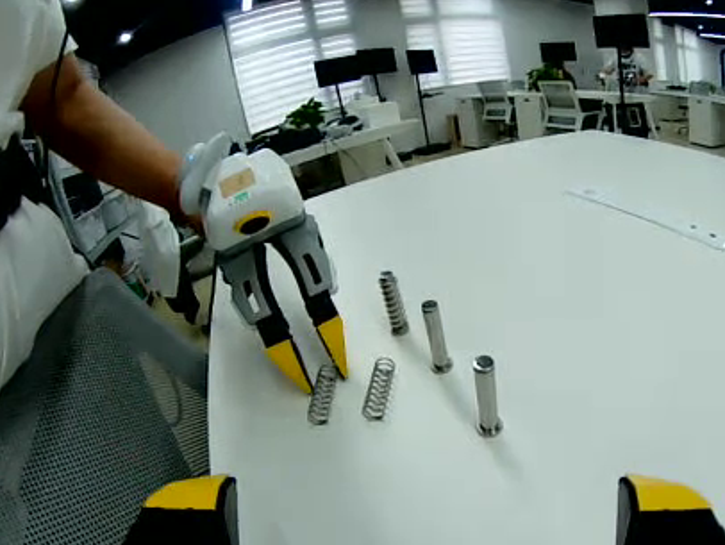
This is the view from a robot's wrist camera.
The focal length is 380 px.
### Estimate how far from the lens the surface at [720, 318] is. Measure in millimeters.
216 millimeters.

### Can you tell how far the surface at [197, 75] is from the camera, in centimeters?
390.4 centimeters.

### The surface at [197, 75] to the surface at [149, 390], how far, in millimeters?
4809 millimeters.

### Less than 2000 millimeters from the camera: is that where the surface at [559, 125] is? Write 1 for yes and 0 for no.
0

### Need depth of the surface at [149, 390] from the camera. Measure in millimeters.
304 millimeters.

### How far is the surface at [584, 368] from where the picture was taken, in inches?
9.2 inches.

